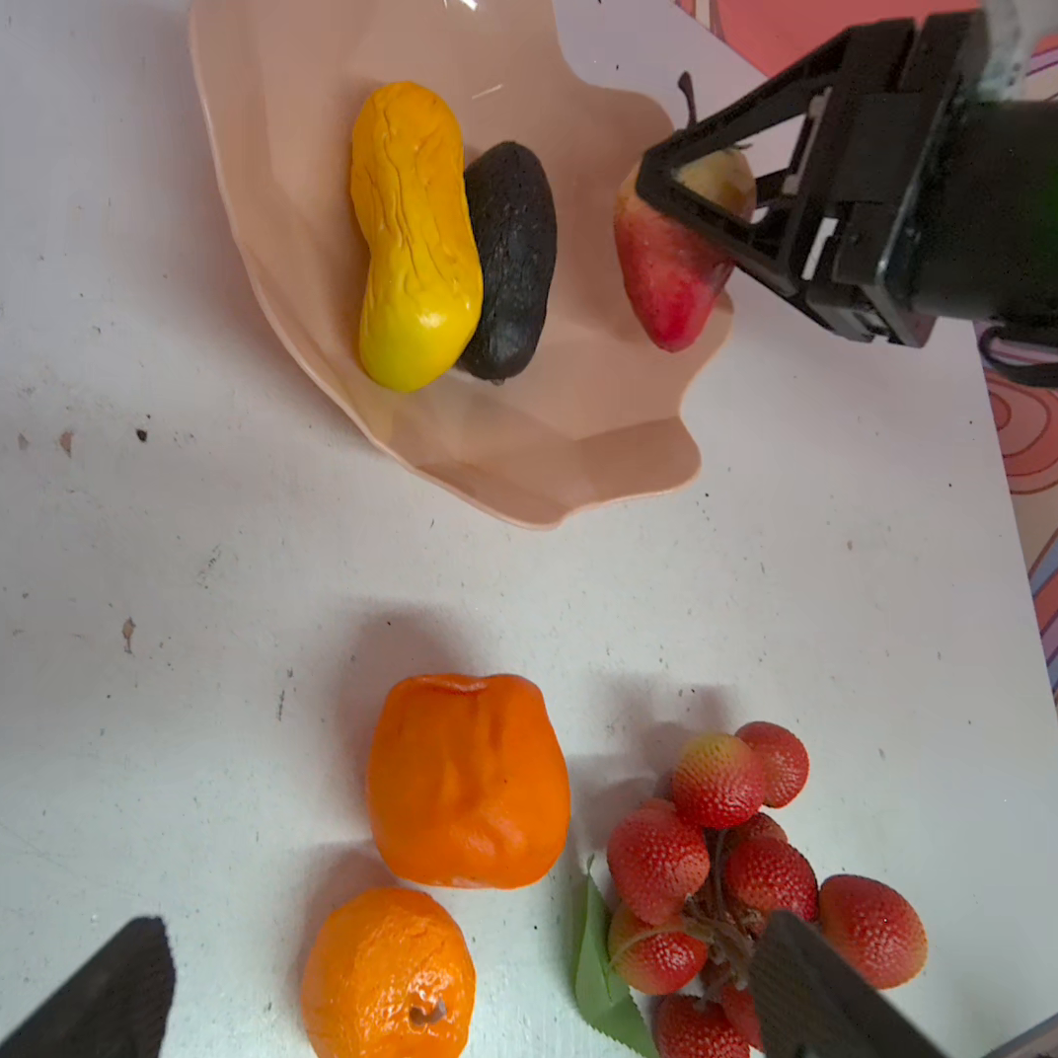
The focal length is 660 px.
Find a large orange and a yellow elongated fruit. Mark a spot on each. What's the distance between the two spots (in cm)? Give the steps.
Large orange: pixel (470, 792), depth ≈ 20.2 cm
Yellow elongated fruit: pixel (404, 162), depth ≈ 25.2 cm
Difference in the image plane ≈ 21.0 cm
Depth difference = 25.2 - 20.2 = 5.0 cm
Distance = √(difference in the image plane² + depth difference²) = √(21.0² + 5.0²) = 21.6 cm
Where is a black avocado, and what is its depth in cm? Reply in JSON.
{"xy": [509, 194], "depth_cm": 28.3}
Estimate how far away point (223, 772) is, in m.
0.23
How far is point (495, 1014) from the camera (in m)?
0.26
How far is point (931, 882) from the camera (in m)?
0.44
